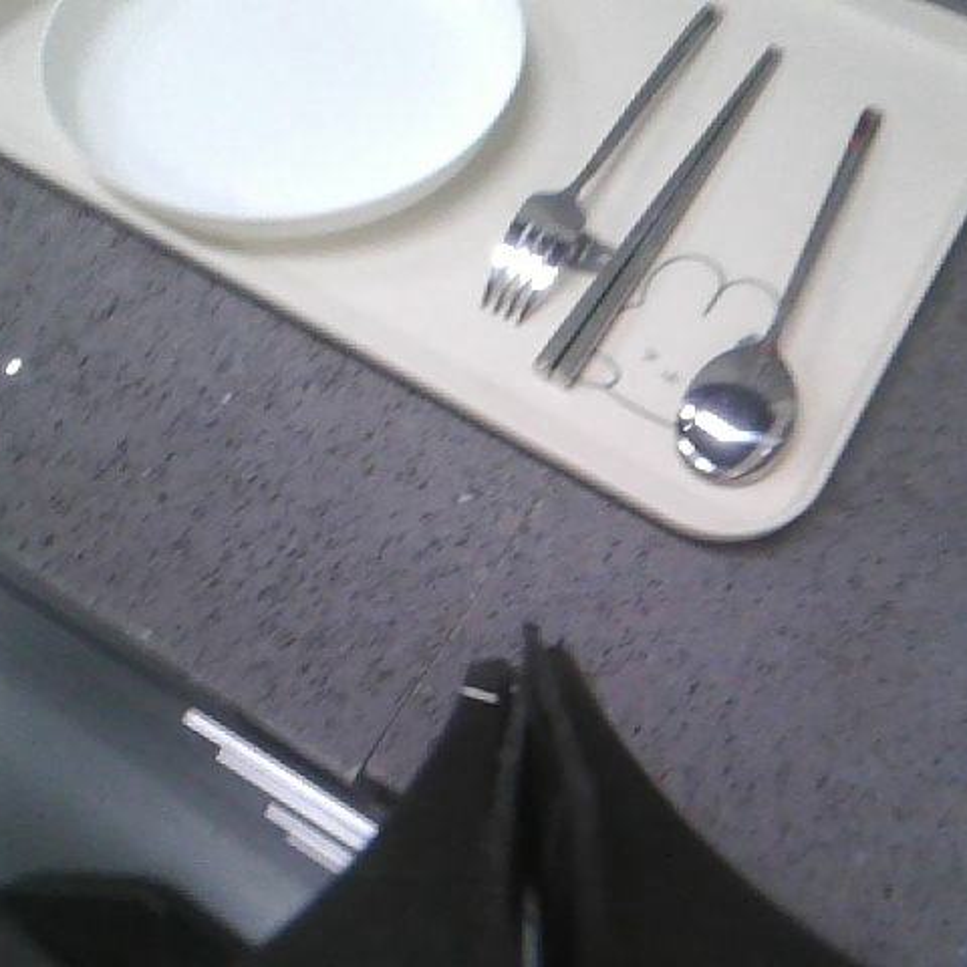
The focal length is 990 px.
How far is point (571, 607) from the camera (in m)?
0.300
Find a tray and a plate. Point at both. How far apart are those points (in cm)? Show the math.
Tray: pixel (919, 224), depth ≈ 37.5 cm
Plate: pixel (285, 97), depth ≈ 39.5 cm
Gap in the image plane ≈ 24.9 cm
Depth gap = 39.5 - 37.5 = 2.0 cm
Total distance = sqrt(gap in the image plane^2 + depth gap^2) = sqrt(24.9^2 + 2.0^2) = 25.0 cm
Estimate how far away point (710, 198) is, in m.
0.379
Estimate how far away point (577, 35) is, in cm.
42.0
